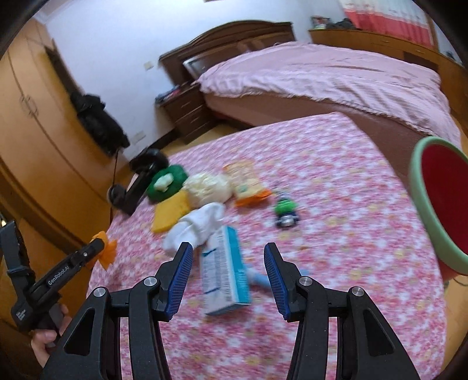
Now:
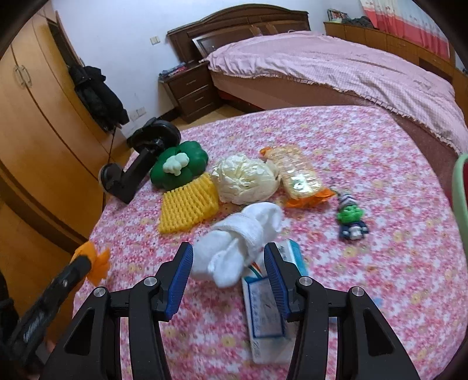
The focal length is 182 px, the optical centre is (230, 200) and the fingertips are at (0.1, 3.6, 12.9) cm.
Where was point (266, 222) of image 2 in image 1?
[211, 214]
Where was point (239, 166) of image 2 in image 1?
[201, 180]
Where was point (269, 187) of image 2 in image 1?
[222, 193]
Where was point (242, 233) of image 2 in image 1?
[194, 221]
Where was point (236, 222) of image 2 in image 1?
[191, 214]
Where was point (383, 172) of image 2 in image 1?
[325, 171]
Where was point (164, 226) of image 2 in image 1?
[156, 228]
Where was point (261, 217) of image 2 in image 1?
[208, 211]
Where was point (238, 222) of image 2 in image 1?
[192, 215]
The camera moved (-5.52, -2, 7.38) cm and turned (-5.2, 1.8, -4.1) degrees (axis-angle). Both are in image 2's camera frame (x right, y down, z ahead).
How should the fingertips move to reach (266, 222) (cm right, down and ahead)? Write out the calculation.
Same point in image 1: (211, 214)
Lens distortion: small
With the camera's turn undone = (211, 214) rotated by (5.2, -1.8, 4.1) degrees = (205, 196)
Shift in x = 205 - 266 = -61 px
Pixels from centre = 205 - 230 = -25 px
Depth = (focal length * move right - pixels from centre * move ahead) / shift = (182 * (-5.52) - (-25) * 7.38) / (-61) = (-1004.64 - (-184.5)) / (-61) = -820.14 / (-61) = 13.4 cm
Right of the camera = (x - centre x) * depth / focal length = (266 - 230) * 13.4 / 182 = 2.7 cm
Down from the camera = (y - centre y) * depth / focal length = (222 - 200) * 13.4 / 182 = 1.6 cm
From the fingertips = (right, down, depth) - fingertips = (2.7, 1.6, 13.4) - (0.1, 3.6, 12.9) = (2.6, -2.0, 0.5) cm
Would the fingertips close on that exact spot? maybe
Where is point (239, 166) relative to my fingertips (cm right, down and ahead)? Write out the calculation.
Same point in image 1: (201, 180)
Lens distortion: small
With the camera's turn undone = (201, 180) rotated by (5.2, -1.8, 4.1) degrees = (197, 161)
Shift in x = 197 - 239 = -42 px
Pixels from centre = 197 - 230 = -33 px
Depth = (focal length * move right - pixels from centre * move ahead) / shift = (182 * (-5.52) - (-33) * 7.38) / (-42) = (-1004.64 - (-243.54)) / (-42) = -761.1 / (-42) = 18.1 cm
Right of the camera = (x - centre x) * depth / focal length = (239 - 230) * 18.1 / 182 = 0.9 cm
Down from the camera = (y - centre y) * depth / focal length = (166 - 200) * 18.1 / 182 = -3.4 cm
From the fingertips = (right, down, depth) - fingertips = (0.9, -3.4, 18.1) - (0.1, 3.6, 12.9) = (0.8, -7.0, 5.2) cm
Would the fingertips close on that exact spot? no
